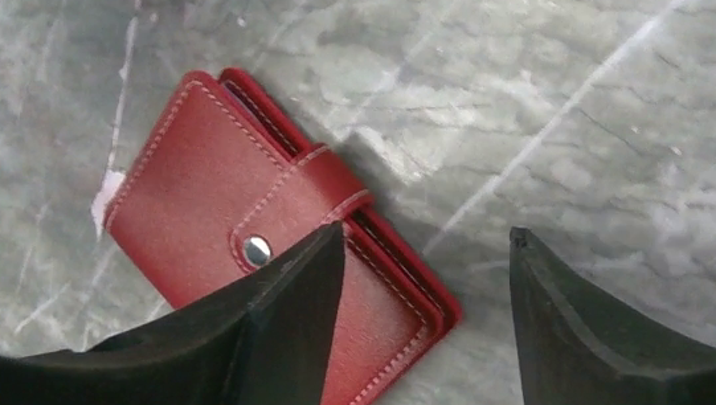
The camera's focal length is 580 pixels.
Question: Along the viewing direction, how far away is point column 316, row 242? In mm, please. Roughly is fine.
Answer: 132

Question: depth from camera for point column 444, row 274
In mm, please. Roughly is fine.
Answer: 164

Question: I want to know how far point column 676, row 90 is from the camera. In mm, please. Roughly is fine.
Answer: 121

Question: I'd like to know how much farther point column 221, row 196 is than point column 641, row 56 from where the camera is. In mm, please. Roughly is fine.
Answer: 55

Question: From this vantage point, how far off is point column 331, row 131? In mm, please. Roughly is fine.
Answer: 173

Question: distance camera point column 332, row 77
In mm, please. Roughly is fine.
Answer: 168

